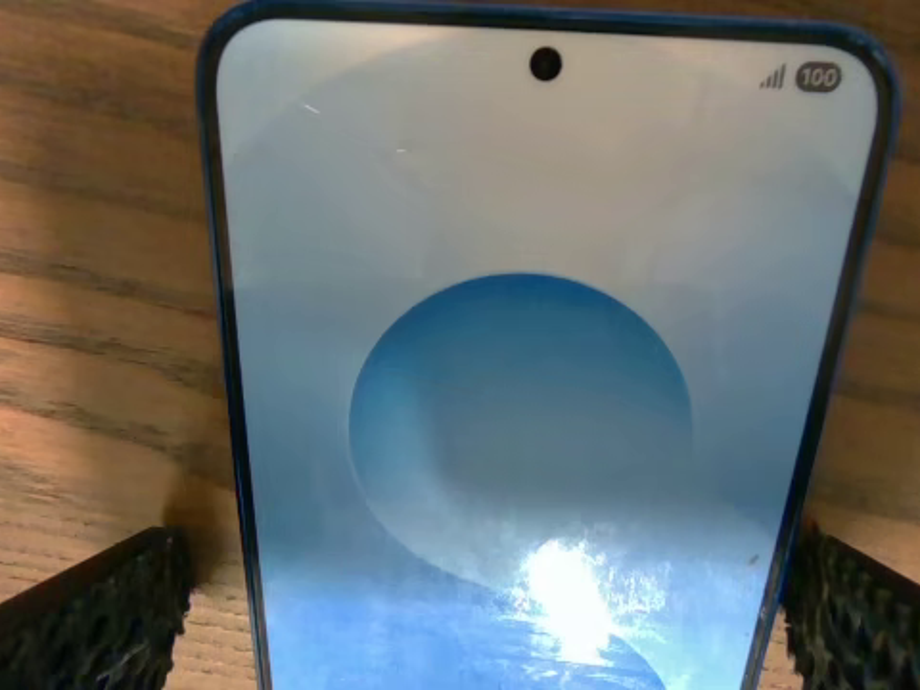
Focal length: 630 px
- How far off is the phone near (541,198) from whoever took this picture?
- 7.0cm
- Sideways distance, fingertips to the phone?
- right by 0.6cm
